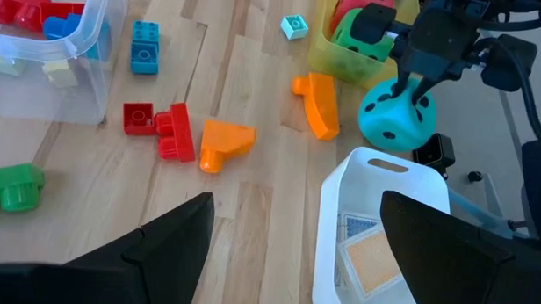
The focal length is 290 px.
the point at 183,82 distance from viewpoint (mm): 385
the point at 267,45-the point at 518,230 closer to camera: point at 267,45
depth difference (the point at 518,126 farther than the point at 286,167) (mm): 1665
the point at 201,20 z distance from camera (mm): 436
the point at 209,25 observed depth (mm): 437
